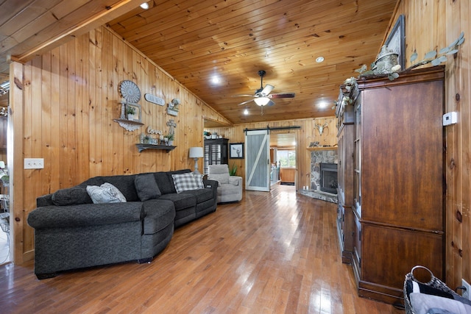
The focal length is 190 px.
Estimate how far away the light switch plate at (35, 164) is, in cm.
236.5
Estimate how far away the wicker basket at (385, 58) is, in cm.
167.4
